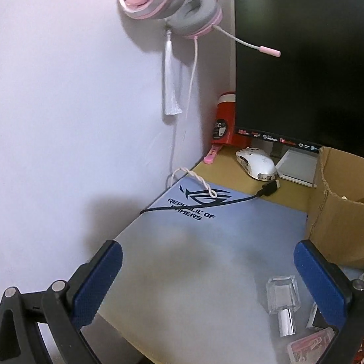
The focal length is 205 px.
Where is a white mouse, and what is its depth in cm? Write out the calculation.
Pixel: (256, 164)
Edges: (246, 173), (267, 154)
Size in pixels = √((267 − 246)² + (173 − 154)²) = 28 px
Real size ≈ 6.0 cm
Depth = focal length × real size ÷ size in pixels = 205 × 6.0 ÷ 28 = 43.9 cm
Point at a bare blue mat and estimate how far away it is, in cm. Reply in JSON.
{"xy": [198, 250], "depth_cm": 26.8}
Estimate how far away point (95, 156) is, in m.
0.257
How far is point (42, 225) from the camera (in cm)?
19.8
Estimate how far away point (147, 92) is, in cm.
30.8
